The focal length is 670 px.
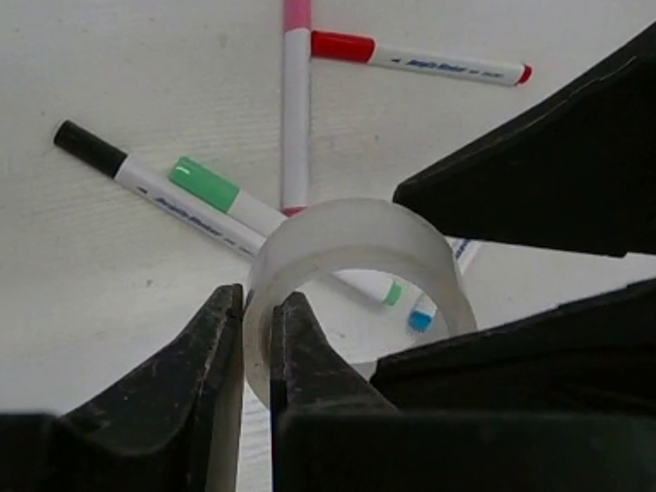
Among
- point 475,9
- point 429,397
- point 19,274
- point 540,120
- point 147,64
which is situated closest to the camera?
point 429,397

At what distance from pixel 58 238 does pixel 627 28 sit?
337 mm

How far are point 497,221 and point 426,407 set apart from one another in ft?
0.200

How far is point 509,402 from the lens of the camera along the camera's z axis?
11.7 cm

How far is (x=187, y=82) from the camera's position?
12.02 inches

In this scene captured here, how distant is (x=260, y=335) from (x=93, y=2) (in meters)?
0.216

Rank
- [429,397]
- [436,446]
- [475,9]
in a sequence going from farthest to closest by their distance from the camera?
[475,9] > [429,397] > [436,446]

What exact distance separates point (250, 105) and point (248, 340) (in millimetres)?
192

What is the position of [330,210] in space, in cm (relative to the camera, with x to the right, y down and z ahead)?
(0.0, -0.7, 14.2)

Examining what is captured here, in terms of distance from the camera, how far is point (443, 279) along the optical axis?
0.142 m

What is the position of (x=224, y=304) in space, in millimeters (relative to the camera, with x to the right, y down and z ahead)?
(-20, 11, 130)

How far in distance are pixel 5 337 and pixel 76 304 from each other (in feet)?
0.102

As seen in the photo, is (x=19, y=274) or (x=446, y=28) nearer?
(x=19, y=274)

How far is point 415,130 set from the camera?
34.6cm

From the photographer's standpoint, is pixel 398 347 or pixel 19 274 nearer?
pixel 19 274

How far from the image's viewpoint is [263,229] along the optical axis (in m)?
0.305

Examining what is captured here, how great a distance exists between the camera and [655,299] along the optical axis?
104 millimetres

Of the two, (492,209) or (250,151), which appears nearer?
(492,209)

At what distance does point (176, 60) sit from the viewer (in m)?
0.304

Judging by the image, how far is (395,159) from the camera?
0.341m

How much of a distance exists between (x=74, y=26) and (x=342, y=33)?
128mm

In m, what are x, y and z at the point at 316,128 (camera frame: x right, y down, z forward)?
(-0.006, -0.057, 0.327)

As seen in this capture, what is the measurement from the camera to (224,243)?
304mm
